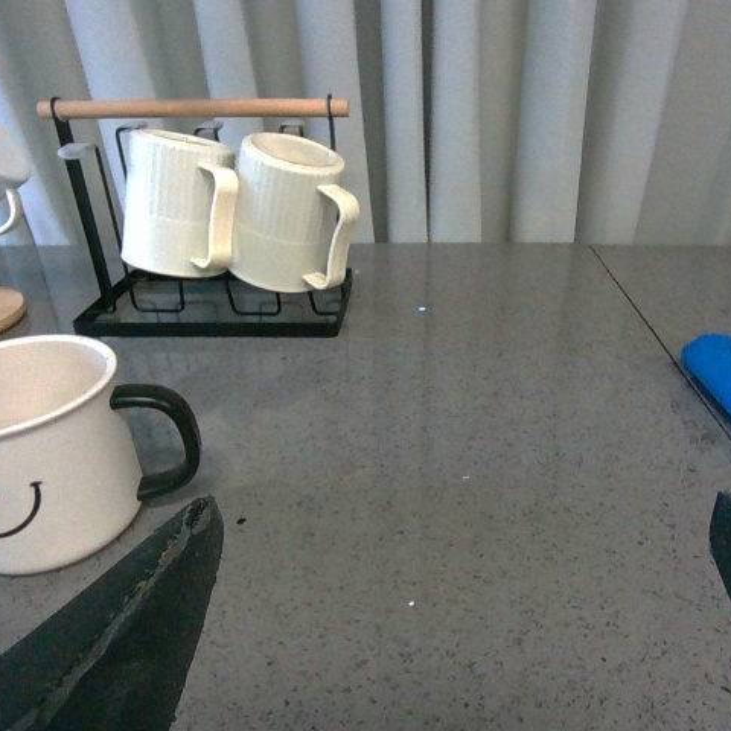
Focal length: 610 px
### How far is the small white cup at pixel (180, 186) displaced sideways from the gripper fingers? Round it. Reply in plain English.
The lateral move that lines the hand up with the small white cup at pixel (180, 186) is 17 cm left.

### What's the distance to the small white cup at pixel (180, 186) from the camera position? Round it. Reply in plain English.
From the viewpoint of this photo, the small white cup at pixel (180, 186) is 43 cm away.

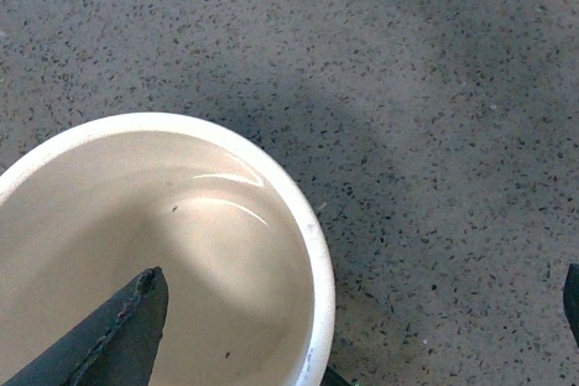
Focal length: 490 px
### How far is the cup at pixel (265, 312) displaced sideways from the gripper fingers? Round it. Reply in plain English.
The lateral move that lines the hand up with the cup at pixel (265, 312) is 3 cm left.

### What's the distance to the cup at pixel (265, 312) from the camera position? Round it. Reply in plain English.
From the viewpoint of this photo, the cup at pixel (265, 312) is 20 cm away.

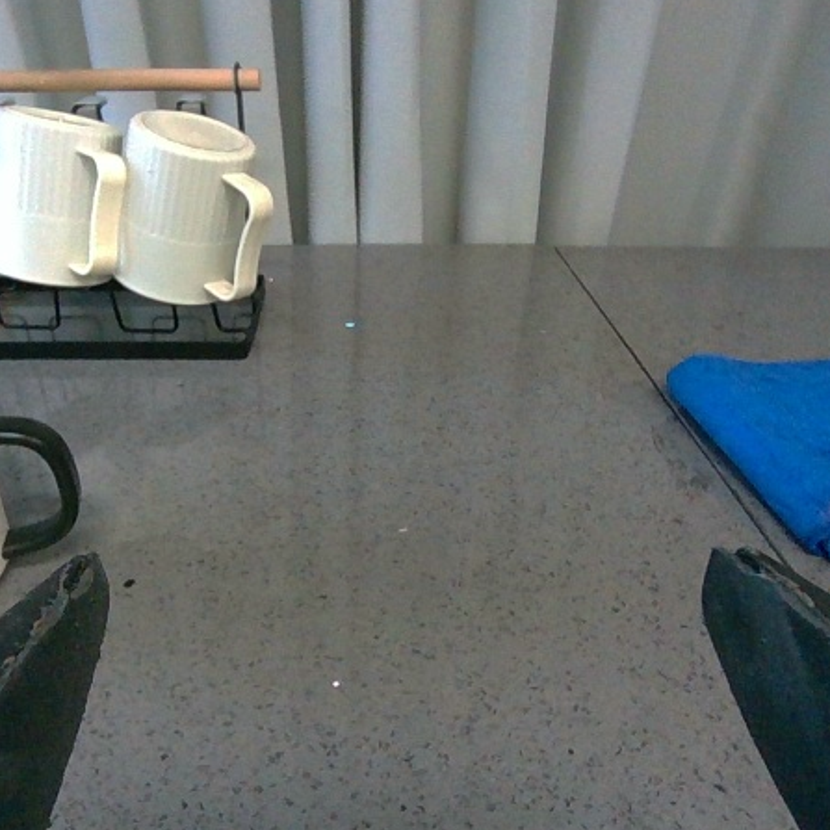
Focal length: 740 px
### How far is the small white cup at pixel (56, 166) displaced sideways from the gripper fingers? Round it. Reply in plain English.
The lateral move that lines the hand up with the small white cup at pixel (56, 166) is 17 cm left.

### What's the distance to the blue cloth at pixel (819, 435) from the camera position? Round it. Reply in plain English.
From the viewpoint of this photo, the blue cloth at pixel (819, 435) is 38 cm away.

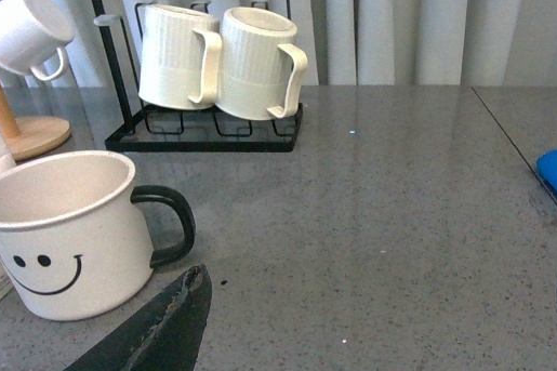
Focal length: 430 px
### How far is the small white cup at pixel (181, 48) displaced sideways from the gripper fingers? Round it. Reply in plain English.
The lateral move that lines the hand up with the small white cup at pixel (181, 48) is 17 cm left.

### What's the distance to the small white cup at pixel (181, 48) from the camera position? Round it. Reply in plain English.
From the viewpoint of this photo, the small white cup at pixel (181, 48) is 44 cm away.

